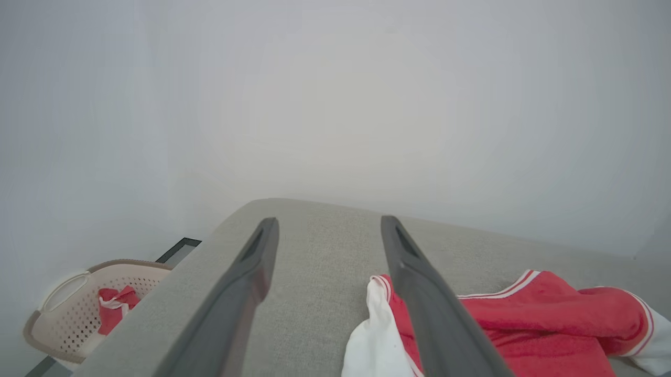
| measured depth of the spot at x=486, y=189 | 62 cm |
| true distance the basket @ x=63, y=285 to the garment @ x=550, y=324 | 85 cm |
| the basket @ x=63, y=285 depth estimate | 53 cm |
